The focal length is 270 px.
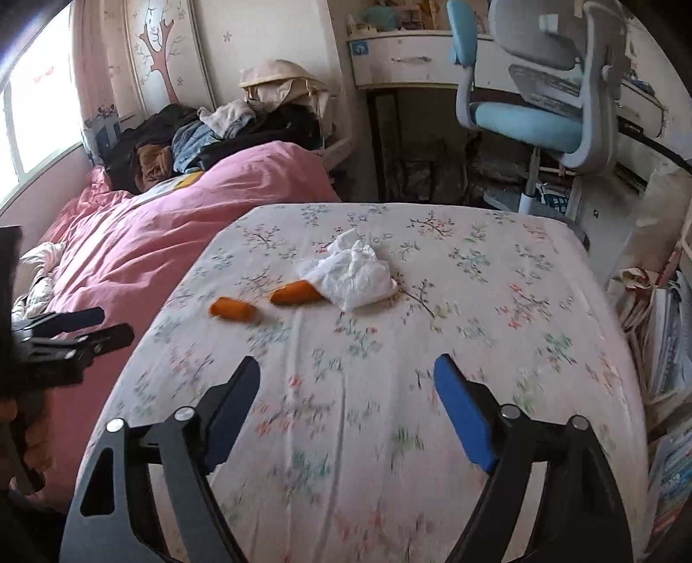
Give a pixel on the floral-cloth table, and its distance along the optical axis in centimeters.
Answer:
(498, 277), 23.1 centimeters

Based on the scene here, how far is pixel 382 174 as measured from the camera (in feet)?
3.551

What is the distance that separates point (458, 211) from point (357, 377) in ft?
0.829

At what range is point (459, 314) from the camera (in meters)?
0.211

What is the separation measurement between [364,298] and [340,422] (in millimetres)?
105

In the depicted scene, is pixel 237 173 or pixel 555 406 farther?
pixel 237 173

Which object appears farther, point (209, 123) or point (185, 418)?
point (209, 123)

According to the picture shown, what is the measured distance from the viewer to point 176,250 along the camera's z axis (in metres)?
0.338

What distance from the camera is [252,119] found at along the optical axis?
2.141 ft

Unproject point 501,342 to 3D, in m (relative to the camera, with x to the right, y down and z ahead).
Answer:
(0.123, 0.041, 0.183)

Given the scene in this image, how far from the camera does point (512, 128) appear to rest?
0.395 metres

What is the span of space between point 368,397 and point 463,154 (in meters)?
1.319

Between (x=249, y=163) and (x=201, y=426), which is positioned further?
(x=249, y=163)

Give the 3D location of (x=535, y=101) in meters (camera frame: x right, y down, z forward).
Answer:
(0.399, -0.399, 0.342)

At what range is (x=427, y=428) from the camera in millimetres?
150

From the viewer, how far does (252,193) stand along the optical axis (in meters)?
0.442

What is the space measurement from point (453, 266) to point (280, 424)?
0.698 feet

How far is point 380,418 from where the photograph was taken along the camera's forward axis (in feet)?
0.529
